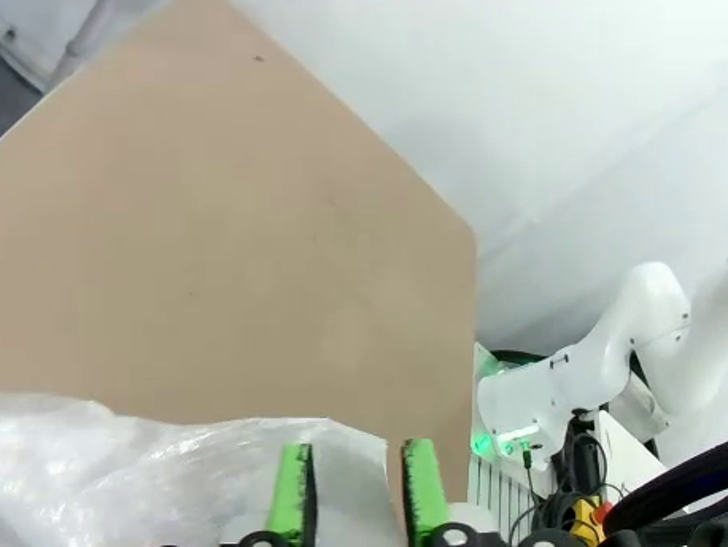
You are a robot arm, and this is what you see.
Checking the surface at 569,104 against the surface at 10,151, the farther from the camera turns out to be the surface at 569,104.
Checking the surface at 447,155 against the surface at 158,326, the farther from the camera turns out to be the surface at 447,155.
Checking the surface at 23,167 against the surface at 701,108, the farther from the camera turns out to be the surface at 701,108.
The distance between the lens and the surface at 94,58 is 502 millimeters.
